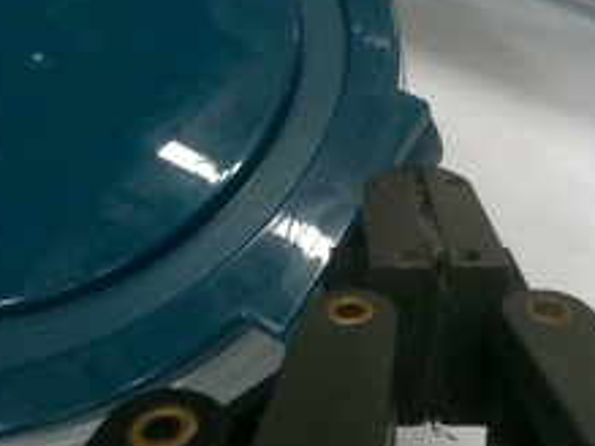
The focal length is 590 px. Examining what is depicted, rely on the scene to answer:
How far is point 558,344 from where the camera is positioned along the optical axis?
63 millimetres

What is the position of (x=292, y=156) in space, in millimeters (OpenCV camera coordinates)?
(-1, -13, 116)

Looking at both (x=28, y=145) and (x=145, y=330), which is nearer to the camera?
(x=145, y=330)

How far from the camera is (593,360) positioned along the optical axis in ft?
0.197

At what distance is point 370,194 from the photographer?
0.316 feet

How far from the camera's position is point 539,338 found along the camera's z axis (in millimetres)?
64

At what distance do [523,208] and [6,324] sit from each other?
0.434ft

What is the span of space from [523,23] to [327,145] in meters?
0.123

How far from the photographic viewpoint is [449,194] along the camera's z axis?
0.313 feet

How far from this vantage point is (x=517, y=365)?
2.53 inches

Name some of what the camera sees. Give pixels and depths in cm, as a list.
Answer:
- dark blue clip-on lid [58, 153]: 13.8 cm

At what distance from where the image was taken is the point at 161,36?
0.153m

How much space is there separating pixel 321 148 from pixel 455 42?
0.109 meters

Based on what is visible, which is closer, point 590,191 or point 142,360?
point 142,360

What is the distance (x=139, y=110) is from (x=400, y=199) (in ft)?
0.235

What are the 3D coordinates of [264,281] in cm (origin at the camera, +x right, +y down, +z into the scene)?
(-0.5, 0.9, 9.8)

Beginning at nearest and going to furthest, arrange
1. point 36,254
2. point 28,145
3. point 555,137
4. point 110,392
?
1. point 110,392
2. point 36,254
3. point 28,145
4. point 555,137

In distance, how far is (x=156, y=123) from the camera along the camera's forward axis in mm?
133
